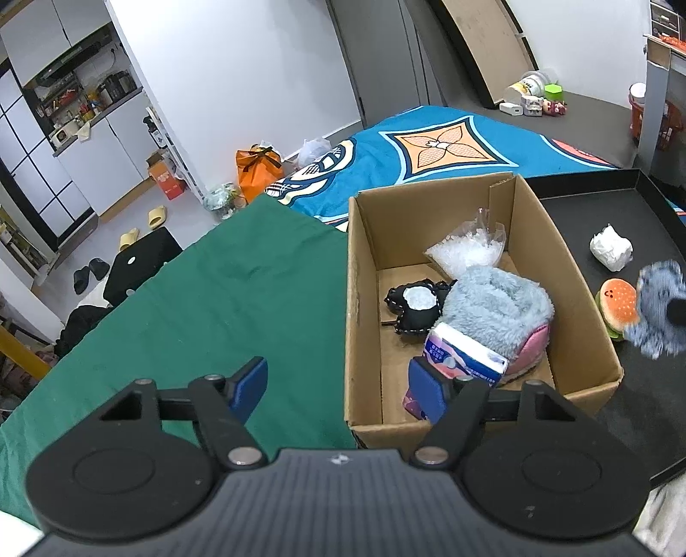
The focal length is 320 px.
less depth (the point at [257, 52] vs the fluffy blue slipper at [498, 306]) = The fluffy blue slipper at [498, 306].
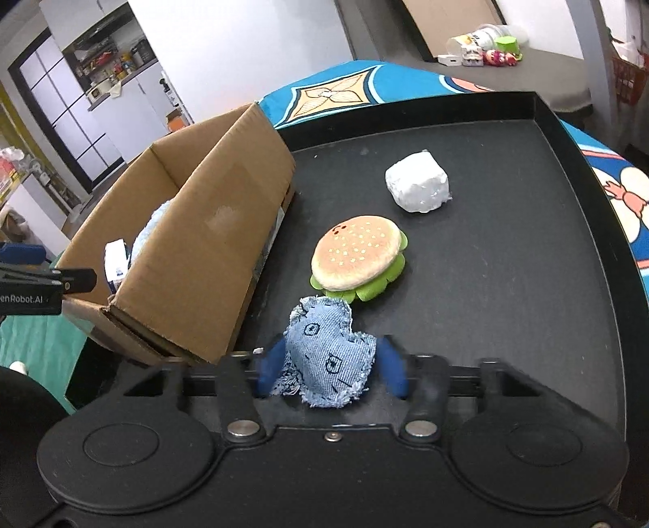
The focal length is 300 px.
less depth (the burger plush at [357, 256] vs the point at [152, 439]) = The point at [152, 439].
